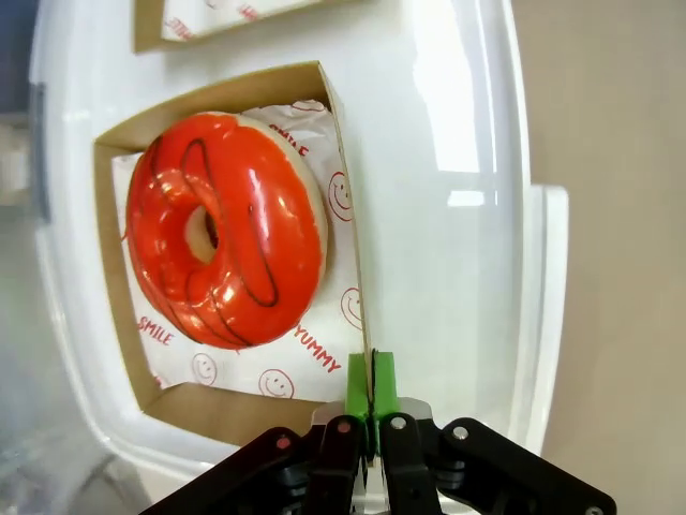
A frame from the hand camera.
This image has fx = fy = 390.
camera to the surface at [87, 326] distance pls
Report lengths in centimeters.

It's about 23.8 centimeters away.

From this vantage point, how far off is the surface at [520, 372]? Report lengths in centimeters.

Approximately 16.2 centimeters.

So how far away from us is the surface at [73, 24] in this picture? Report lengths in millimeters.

I'd estimate 189 millimeters.

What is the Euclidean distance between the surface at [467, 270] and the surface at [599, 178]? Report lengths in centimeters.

About 8.1 centimeters.

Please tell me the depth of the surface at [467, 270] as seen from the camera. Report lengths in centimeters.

Estimated at 17.2 centimeters.

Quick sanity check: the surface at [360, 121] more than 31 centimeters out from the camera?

no

